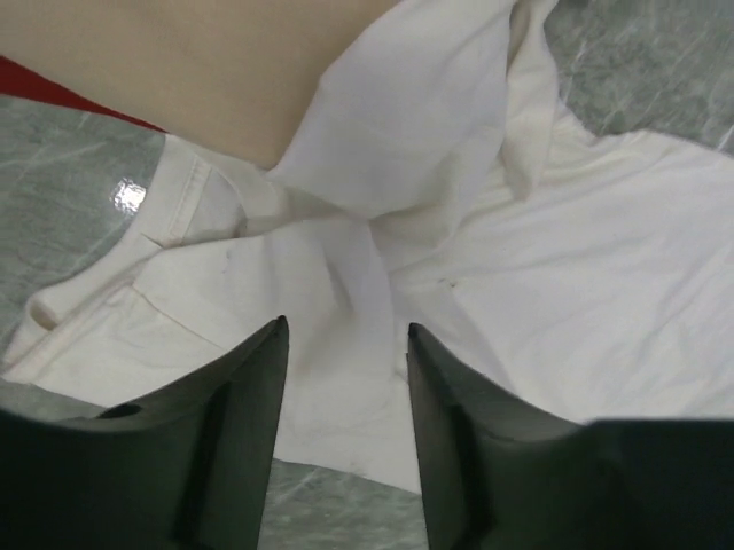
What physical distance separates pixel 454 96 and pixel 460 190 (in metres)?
0.054

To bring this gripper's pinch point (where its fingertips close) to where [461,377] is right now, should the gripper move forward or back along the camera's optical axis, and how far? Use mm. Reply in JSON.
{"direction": "back", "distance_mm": 52}

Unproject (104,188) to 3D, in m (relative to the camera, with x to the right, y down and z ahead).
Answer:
(-0.151, -0.052, 0.258)

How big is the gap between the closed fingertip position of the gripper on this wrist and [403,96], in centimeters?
10.2

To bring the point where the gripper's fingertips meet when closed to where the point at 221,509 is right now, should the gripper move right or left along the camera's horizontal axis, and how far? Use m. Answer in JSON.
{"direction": "left", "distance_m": 0.021}

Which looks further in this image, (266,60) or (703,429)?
(266,60)

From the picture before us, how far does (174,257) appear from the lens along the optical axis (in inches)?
10.87

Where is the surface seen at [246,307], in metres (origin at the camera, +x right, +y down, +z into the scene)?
(-0.079, 0.020, 0.298)

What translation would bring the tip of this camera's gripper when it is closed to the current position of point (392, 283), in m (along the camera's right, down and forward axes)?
(0.025, -0.014, 0.160)

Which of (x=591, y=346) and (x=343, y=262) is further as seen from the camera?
(x=591, y=346)

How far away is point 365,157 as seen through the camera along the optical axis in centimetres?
19.9

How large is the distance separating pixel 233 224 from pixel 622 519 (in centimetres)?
27.0

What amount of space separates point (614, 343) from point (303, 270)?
257mm

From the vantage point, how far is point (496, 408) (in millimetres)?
79

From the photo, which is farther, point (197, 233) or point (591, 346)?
point (591, 346)

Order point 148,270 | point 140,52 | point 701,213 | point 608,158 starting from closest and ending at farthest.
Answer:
point 140,52
point 148,270
point 608,158
point 701,213

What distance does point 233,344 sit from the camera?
0.306m

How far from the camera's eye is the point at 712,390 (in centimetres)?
40.1

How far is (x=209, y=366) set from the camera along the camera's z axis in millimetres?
102

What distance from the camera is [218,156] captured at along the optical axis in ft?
0.852

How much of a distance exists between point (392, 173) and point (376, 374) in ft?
0.572

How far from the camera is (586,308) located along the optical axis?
0.344 m

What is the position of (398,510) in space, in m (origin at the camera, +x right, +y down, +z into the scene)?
(0.030, 0.209, 0.400)

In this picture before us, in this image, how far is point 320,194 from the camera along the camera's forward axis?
20.8 cm

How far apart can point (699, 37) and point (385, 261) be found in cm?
24.0

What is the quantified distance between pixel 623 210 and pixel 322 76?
0.249 metres

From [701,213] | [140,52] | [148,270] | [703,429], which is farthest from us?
[701,213]
